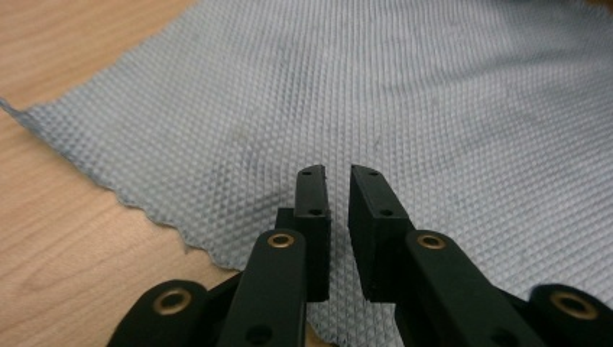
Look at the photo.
how far away is pixel x=460, y=110 from the camera in this shot
Give it in mm. No need to be exact. Spell it out.
Answer: One hundred seventy-three millimetres
I'd like the distance from the camera to the cloth at x=405, y=116. Give it in mm. No need to be exact. Spell it out.
Answer: One hundred sixty-eight millimetres
From where the camera stands, is pixel x=379, y=278 or pixel x=49, y=99 closer?
Answer: Pixel x=379, y=278
If you stretched a string from pixel x=580, y=249 straight to the cloth at x=405, y=116, how long would it be (mm)? No need to be exact. Spell it out.
Answer: One hundred millimetres
Depth to pixel x=246, y=104, please. Give it in mm. No need to be exact. Spell it out.
Answer: One hundred sixty-one millimetres
